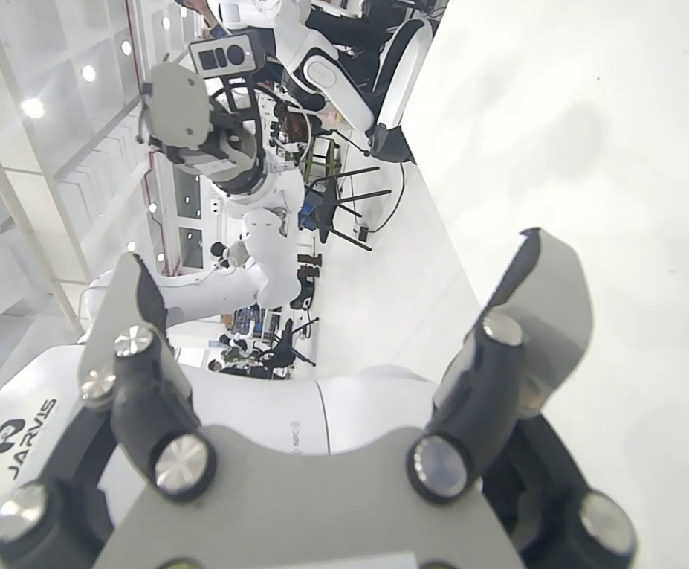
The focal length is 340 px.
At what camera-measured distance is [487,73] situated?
1.072 ft

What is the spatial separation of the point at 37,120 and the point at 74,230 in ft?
4.232

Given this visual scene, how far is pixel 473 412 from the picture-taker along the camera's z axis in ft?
0.236

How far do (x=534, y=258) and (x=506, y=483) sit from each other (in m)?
0.055

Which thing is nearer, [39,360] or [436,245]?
[39,360]

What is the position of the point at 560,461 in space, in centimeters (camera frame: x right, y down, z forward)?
(4.7, 3.7, 8.2)

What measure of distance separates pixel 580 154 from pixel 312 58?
1.446 meters

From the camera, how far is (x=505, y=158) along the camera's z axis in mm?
304

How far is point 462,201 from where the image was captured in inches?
14.54

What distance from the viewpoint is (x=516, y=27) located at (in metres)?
0.284

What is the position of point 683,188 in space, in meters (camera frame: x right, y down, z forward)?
(0.179, -0.052, 0.175)

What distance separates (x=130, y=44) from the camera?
13.455 ft

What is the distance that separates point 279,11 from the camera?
1.150 meters

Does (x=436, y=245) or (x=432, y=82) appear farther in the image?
(x=436, y=245)

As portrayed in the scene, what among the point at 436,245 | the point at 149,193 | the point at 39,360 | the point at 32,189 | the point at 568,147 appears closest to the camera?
the point at 568,147

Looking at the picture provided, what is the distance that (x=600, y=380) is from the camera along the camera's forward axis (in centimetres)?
21.8

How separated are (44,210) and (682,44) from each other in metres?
4.834

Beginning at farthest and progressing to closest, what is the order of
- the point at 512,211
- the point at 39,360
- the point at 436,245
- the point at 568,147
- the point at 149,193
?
the point at 149,193
the point at 436,245
the point at 39,360
the point at 512,211
the point at 568,147

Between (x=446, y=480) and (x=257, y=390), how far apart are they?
45.8 cm

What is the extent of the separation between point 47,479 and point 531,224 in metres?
0.309

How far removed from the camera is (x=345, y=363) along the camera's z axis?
3069mm

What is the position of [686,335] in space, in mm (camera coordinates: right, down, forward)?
(169, 23, 177)

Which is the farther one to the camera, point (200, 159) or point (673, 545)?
point (200, 159)
